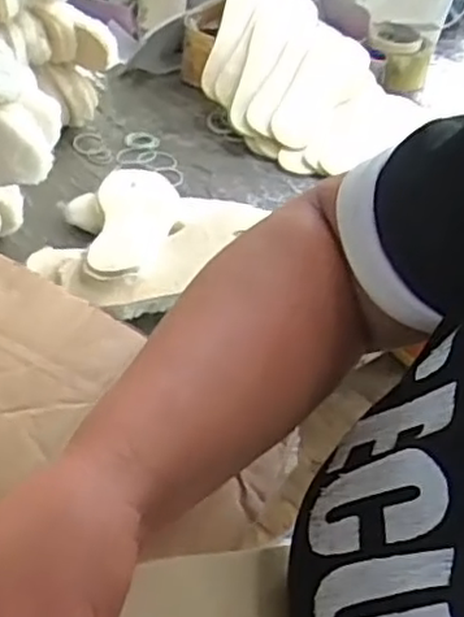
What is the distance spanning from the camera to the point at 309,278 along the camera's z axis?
1.180 ft

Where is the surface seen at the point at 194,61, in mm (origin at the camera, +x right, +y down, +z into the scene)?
(-61, -385, 1224)

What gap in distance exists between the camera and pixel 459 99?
130.4cm

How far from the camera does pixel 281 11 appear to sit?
1215mm

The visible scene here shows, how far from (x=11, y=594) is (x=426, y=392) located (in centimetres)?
17.3

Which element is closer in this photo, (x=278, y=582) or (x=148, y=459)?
(x=148, y=459)

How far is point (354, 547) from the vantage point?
29.4cm

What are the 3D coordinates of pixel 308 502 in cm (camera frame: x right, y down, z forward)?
(3.4, 8.6, 33.7)

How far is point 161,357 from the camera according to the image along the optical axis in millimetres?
314

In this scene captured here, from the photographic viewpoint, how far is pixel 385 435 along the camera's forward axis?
1.034 ft

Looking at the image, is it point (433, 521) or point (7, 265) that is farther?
point (7, 265)

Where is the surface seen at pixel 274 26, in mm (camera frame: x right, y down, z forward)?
(62, -420, 1182)

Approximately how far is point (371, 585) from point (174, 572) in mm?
86

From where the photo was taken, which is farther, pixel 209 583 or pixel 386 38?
pixel 386 38

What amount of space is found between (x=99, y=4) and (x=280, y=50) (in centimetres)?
35.5

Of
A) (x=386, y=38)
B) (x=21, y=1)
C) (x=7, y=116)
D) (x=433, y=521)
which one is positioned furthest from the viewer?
(x=386, y=38)

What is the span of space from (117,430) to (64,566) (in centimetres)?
5.5

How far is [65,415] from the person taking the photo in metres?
0.395

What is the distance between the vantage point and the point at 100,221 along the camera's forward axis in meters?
0.927

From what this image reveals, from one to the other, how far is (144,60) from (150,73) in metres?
0.026

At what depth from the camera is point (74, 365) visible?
420 mm

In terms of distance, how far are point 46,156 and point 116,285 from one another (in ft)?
0.517

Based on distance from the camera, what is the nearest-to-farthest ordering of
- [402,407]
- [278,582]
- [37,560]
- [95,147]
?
[37,560]
[402,407]
[278,582]
[95,147]
